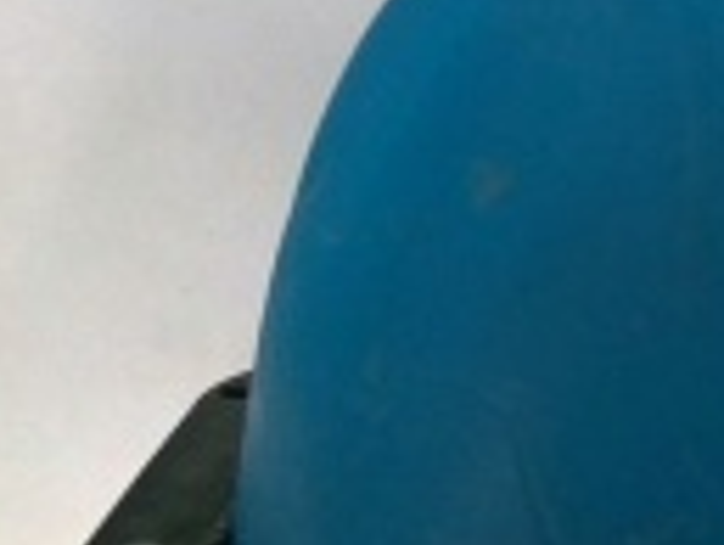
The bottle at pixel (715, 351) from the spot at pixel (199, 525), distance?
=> 39 mm
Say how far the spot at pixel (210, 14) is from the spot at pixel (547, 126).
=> 155 mm
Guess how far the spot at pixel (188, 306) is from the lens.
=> 229 mm
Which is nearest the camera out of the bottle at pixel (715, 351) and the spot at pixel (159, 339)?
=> the bottle at pixel (715, 351)
